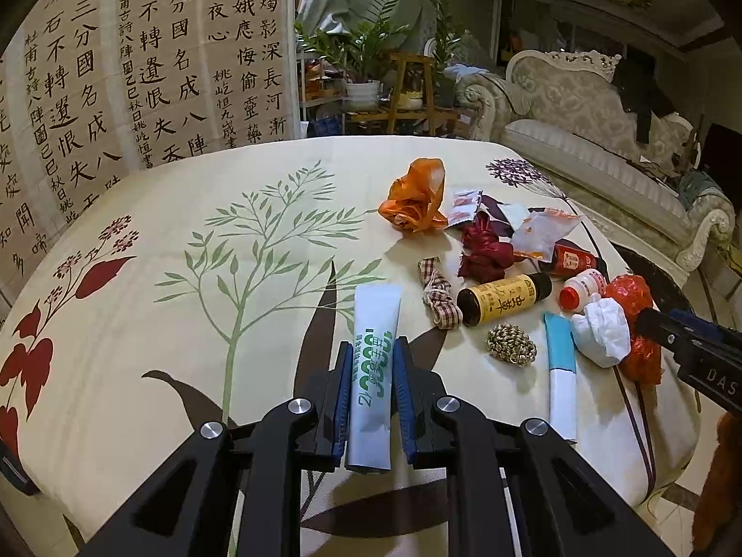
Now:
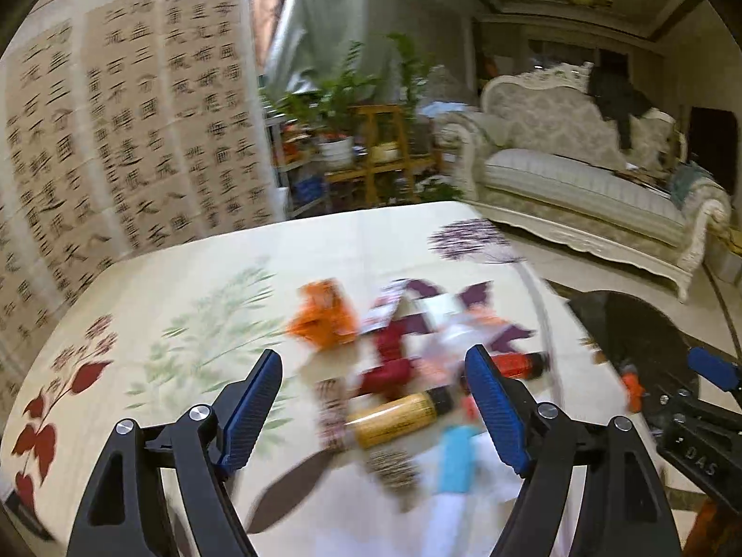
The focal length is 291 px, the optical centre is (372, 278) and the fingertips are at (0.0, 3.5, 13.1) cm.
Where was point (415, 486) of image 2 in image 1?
[529, 364]
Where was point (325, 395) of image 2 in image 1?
[430, 272]
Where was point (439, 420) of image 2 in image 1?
[534, 306]
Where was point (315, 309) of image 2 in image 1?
[419, 187]
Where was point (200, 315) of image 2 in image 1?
[251, 205]
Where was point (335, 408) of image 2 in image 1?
[442, 285]
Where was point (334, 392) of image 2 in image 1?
[438, 270]
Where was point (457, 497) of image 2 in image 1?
[569, 372]
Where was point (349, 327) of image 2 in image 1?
[441, 215]
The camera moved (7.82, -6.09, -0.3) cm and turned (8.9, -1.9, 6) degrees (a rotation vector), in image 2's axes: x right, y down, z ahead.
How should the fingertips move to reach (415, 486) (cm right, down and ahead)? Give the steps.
Match in image 1: (529, 364)
Lens distortion: too large to triangulate
Estimated depth: about 14.0 cm
Right of the camera: about 2.6 cm
Down from the camera: about 12.5 cm
Offset = (right, down, depth) - fingertips = (2.6, 12.5, 14.0) - (0.0, 3.5, 13.1) = (2.6, 9.0, 0.9) cm
Would the fingertips close on that exact spot? no
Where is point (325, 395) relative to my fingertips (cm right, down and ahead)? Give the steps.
Match in image 1: (430, 272)
Lens distortion: small
Without the rotation = (430, 272) rotated by (-8.9, 1.9, -6) degrees = (442, 311)
Disparity in x = 442 - 325 = 117 px
Pixels from centre = 442 - 372 = 70 px
Depth = (focal length * move right - pixels from centre * move ahead) / disparity = (291 * 7.82 - 70 * (-0.3)) / 117 = (2275.62 - (-21)) / 117 = 2296.62 / 117 = 19.6 cm
Right of the camera: about -3.4 cm
Down from the camera: about 8.5 cm
Offset = (right, down, depth) - fingertips = (-3.4, 8.5, 19.6) - (0.0, 3.5, 13.1) = (-3.4, 5.0, 6.5) cm
Would the fingertips close on that exact spot? no
